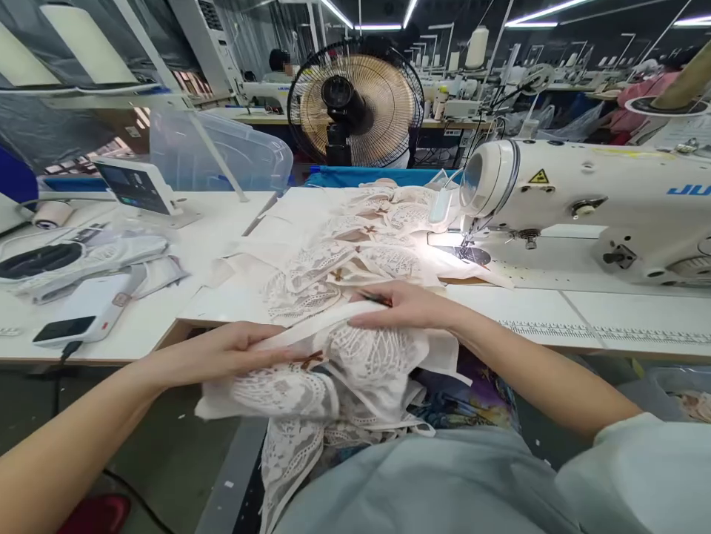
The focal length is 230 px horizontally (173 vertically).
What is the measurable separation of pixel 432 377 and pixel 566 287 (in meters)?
0.352

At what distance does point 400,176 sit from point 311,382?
2.790ft

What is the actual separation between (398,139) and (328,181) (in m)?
0.341

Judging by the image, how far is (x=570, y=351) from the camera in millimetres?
304

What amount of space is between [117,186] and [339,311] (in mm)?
676

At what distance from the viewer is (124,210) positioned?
2.090 ft

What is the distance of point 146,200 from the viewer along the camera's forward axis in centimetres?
55.4

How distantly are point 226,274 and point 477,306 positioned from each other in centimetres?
43.2

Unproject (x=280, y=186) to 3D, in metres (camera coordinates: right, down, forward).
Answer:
(-0.251, -0.366, 0.825)

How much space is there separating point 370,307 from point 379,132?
0.940 meters

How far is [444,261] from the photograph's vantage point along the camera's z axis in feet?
1.360

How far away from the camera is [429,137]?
1.627 m

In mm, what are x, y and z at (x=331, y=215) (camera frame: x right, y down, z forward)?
(-52, -159, 550)

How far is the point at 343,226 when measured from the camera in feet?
1.542

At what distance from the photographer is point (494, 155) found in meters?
0.242

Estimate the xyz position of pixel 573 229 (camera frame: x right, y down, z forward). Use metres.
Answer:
(0.422, -0.097, 0.417)

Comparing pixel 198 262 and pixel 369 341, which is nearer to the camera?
pixel 369 341

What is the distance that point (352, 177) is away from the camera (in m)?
0.843

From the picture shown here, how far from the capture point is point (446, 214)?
338 millimetres
